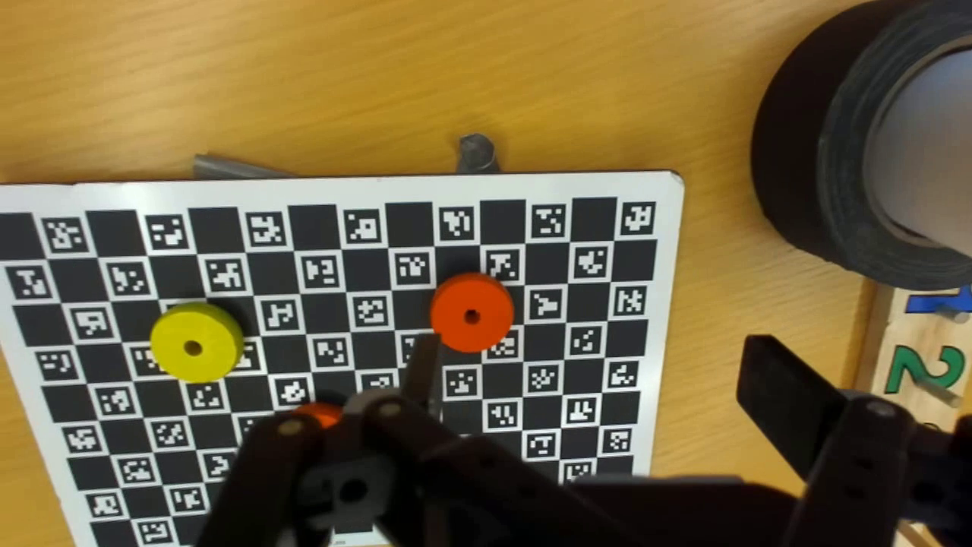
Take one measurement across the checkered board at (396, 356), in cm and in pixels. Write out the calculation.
True span ≈ 29.8 cm
Endpoints: (10, 368), (664, 348)
Apparent span = √((664 - 10)² + (368 - 348)²) = 654 px
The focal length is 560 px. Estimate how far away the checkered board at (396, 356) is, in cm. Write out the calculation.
Distance = focal length · true span / apparent span = 560 · 29.8 / 654 = 25.5 cm
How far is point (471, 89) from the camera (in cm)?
24.2
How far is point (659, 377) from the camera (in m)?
0.28
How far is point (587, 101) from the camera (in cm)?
24.7
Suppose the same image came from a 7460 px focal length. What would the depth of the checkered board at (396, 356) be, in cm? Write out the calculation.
Distance = focal length · true span / apparent span = 7460 · 29.8 / 654 = 339.9 cm
